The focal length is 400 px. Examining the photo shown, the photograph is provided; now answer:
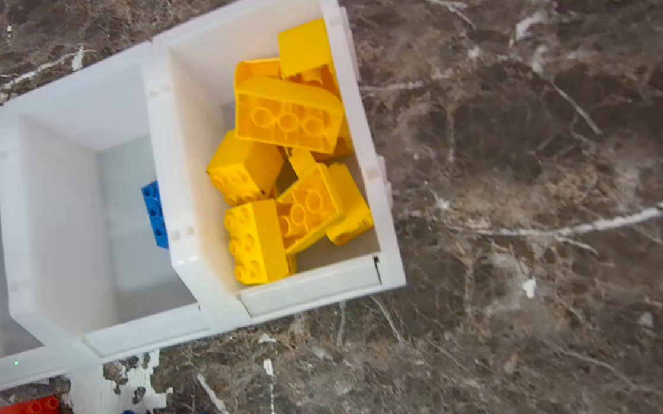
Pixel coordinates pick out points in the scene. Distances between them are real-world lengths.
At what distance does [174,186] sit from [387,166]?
150mm

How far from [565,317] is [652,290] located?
53 millimetres

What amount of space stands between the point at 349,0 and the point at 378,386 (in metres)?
0.278

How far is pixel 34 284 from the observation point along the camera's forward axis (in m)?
0.249

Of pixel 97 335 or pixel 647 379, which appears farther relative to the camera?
pixel 97 335

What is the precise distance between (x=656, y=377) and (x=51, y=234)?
404mm

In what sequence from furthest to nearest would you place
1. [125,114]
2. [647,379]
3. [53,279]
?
[125,114]
[53,279]
[647,379]

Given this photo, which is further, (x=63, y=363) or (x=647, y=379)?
(x=63, y=363)

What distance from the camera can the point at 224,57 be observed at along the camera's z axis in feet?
0.921

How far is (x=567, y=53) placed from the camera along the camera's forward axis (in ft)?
0.972

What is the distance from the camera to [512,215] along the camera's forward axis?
279mm

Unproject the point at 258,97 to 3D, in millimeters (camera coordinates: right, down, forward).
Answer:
(-45, -60, 249)

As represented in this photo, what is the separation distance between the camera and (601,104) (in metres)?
0.284

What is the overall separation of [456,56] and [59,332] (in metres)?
0.335

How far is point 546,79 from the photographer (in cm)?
29.5

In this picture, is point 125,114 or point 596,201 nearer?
point 596,201

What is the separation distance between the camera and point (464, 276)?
0.276 meters

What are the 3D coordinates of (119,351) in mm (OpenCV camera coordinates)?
(-154, 97, 274)

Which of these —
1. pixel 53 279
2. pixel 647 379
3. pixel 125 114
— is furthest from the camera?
pixel 125 114

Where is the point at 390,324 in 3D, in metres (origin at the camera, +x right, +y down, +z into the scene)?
(0.041, 0.078, 0.278)

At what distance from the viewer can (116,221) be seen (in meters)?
0.333

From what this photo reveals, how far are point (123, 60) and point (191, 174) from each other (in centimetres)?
9.1

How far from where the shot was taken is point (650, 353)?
0.805ft
